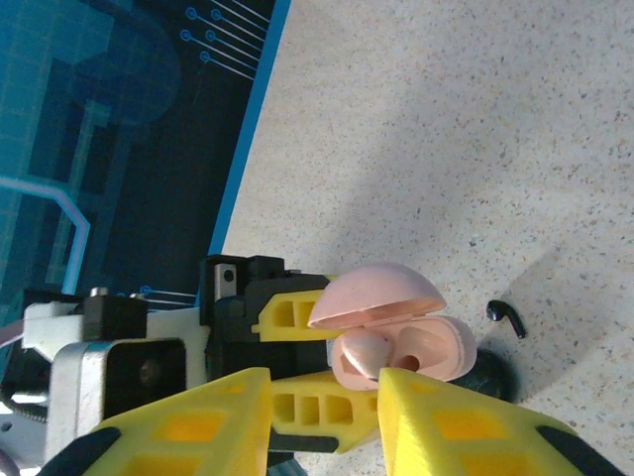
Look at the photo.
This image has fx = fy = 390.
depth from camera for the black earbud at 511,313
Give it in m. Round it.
It's roughly 0.27 m from the lens.
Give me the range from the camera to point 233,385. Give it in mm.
Close to 80 mm.
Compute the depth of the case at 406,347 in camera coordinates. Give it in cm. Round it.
Roughly 12 cm.
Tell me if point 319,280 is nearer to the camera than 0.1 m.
No.
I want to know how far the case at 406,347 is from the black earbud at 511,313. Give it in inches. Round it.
That's roughly 7 in.
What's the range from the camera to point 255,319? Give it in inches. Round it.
Depth: 6 in.
